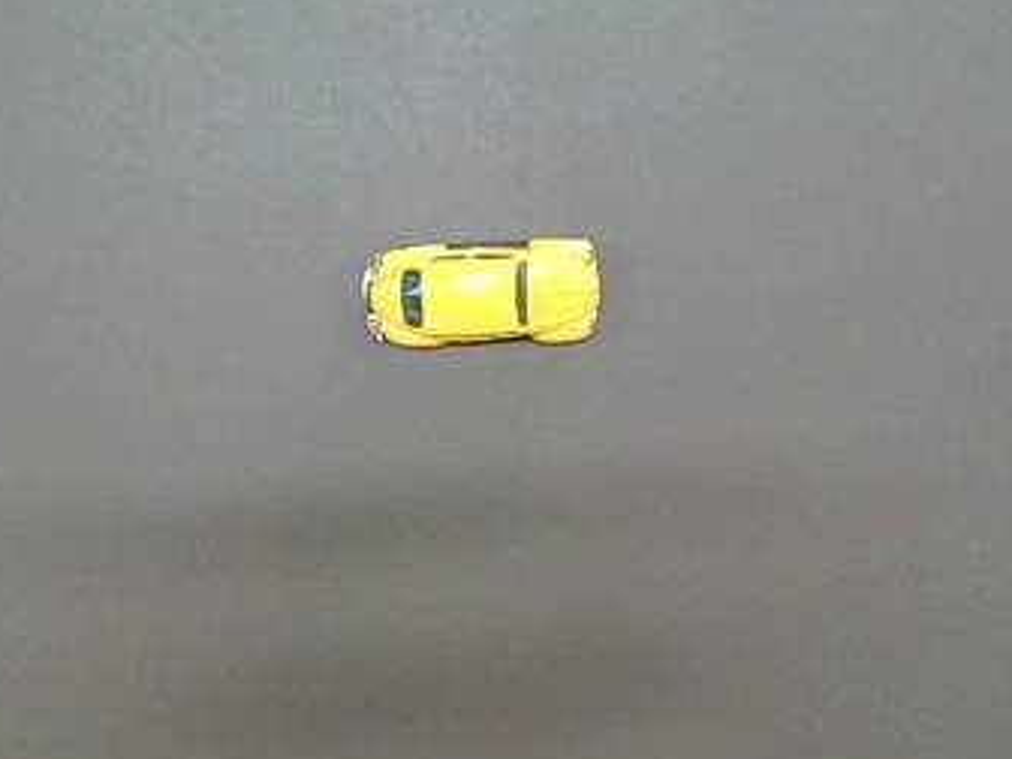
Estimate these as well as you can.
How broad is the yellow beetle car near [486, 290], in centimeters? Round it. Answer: Around 4 cm, I'd say.
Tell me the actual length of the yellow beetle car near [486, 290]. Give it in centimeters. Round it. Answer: Maybe 11 cm.
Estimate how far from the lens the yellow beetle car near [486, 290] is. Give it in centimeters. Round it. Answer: 53 cm or so.
